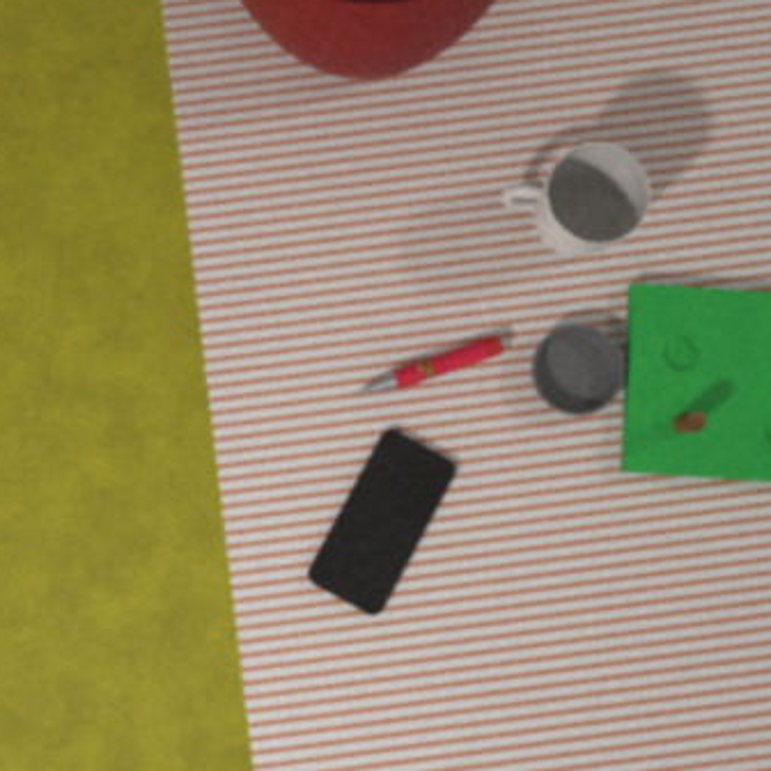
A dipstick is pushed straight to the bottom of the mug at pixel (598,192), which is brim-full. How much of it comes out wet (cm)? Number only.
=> 8.0
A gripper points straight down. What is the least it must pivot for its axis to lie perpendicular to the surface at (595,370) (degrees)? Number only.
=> 1
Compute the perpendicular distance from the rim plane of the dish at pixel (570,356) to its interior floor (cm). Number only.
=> 1.7
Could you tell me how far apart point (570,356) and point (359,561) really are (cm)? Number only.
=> 24.2
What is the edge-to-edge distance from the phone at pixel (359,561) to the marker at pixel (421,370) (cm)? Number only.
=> 3.1
